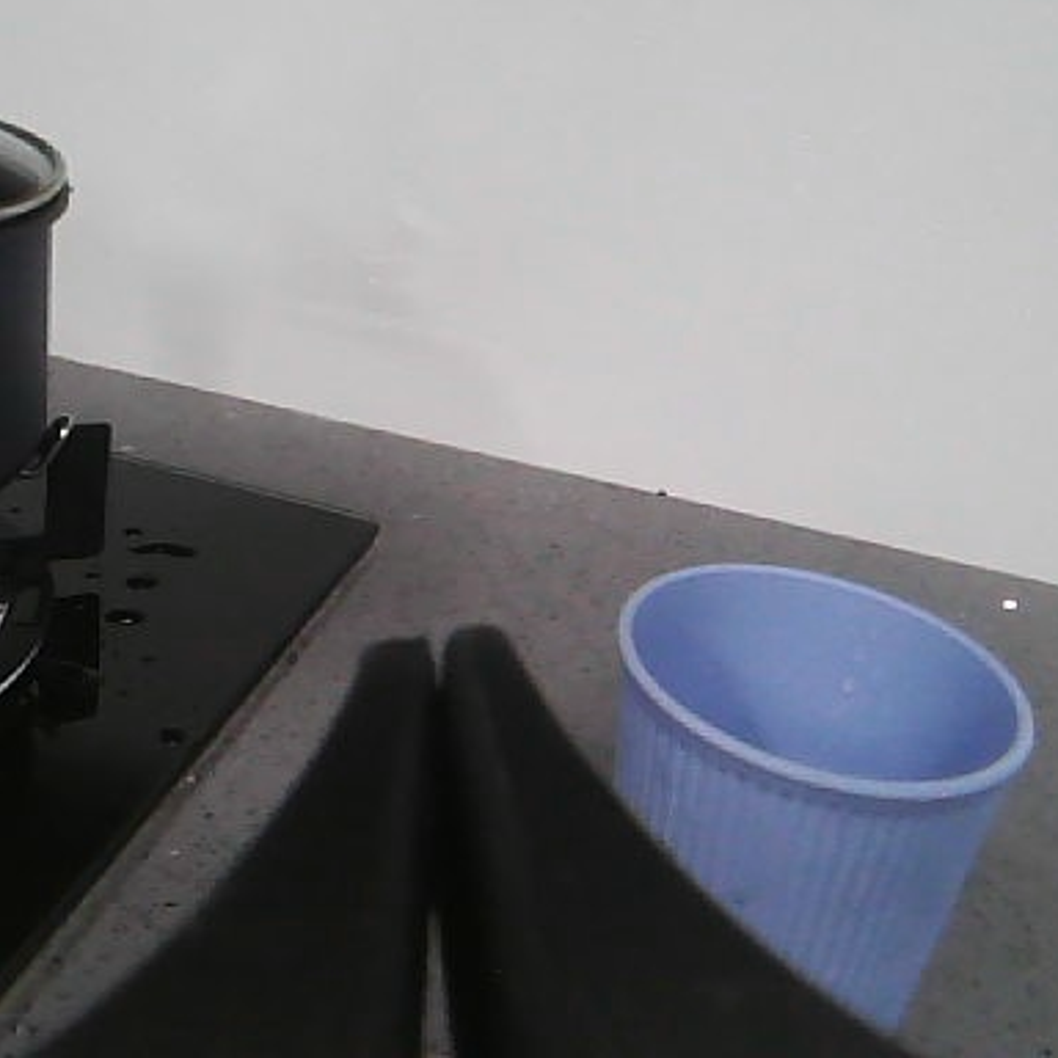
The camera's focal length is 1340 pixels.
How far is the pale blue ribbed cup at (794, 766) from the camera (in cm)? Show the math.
True span ≈ 7.2 cm
Edges: (624, 685), (977, 855)
Span in the image = sqrt((977 - 624)^2 + (855 - 685)^2) = 392 px
Distance = focal length * true span / span in the image = 1340 * 7.2 / 392 = 24.6 cm
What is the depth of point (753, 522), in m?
0.594
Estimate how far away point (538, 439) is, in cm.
63.2
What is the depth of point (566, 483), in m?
0.610
